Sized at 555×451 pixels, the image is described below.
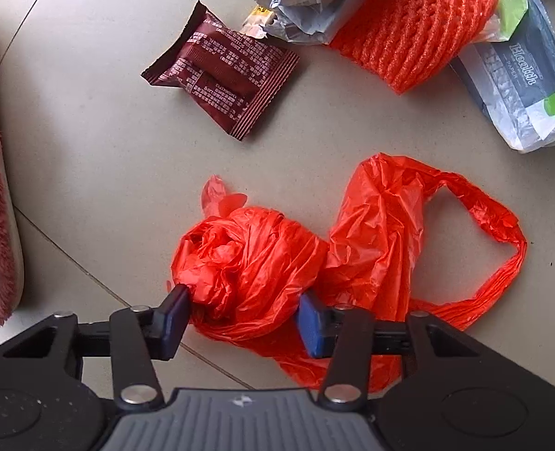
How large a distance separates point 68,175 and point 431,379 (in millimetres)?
213

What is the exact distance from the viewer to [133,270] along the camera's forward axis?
0.188 meters

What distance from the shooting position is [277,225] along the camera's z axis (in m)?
0.143

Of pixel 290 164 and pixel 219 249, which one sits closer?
pixel 219 249

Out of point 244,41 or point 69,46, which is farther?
point 69,46

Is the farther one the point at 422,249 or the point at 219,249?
the point at 422,249

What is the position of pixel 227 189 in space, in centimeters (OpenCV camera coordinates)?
(-2.6, -1.9, 17.9)

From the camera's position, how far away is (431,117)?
6.84 inches

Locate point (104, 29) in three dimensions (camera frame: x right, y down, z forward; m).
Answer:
(-0.111, -0.128, 0.180)

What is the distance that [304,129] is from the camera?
0.581 ft

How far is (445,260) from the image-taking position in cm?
18.0

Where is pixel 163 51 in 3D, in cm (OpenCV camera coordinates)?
(-6.6, -10.2, 17.7)

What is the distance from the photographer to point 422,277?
0.595 feet

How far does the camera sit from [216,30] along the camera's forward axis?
152 mm

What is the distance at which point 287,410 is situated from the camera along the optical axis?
58 mm

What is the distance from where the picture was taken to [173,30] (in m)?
0.177

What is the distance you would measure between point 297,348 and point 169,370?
0.313ft

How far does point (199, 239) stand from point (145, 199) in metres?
0.050

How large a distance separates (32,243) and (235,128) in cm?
15.8

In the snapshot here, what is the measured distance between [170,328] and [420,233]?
106mm

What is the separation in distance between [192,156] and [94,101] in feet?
0.250
